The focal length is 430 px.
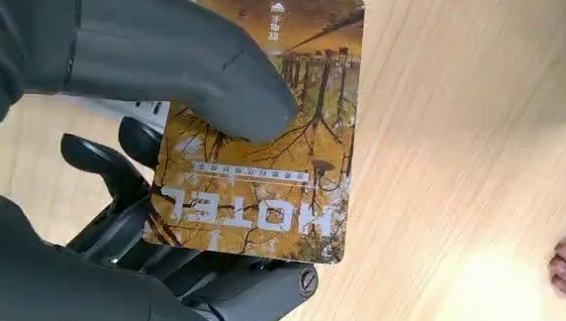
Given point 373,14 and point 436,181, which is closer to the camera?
point 373,14

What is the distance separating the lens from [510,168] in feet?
1.11

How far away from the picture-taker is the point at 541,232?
39.1cm

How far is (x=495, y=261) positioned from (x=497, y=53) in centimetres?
19.1

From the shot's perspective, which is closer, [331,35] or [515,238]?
[331,35]

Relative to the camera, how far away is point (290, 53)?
4.81 inches

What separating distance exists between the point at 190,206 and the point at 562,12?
312 mm

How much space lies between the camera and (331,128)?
0.12 m

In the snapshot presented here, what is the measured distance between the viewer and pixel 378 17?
0.24 meters

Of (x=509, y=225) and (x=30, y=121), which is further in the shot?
(x=509, y=225)

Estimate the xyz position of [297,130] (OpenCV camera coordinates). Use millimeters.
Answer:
(4, -8, 116)

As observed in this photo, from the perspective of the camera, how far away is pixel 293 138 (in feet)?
0.38

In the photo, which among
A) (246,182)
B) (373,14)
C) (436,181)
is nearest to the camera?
(246,182)

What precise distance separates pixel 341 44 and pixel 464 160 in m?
0.23

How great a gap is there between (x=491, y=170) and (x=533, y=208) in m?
0.08

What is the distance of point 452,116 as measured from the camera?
29.3cm

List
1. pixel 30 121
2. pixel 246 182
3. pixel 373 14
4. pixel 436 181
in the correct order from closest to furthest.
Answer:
1. pixel 246 182
2. pixel 30 121
3. pixel 373 14
4. pixel 436 181

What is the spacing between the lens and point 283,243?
11.0 centimetres

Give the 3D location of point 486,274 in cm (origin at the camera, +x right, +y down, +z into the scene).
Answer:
(18.5, 10.4, 38.0)

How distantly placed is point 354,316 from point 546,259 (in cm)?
22.3

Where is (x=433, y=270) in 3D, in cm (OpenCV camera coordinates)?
(12.4, 9.1, 34.6)

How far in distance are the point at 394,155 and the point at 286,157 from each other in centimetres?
18.4

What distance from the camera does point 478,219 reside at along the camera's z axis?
0.35 m
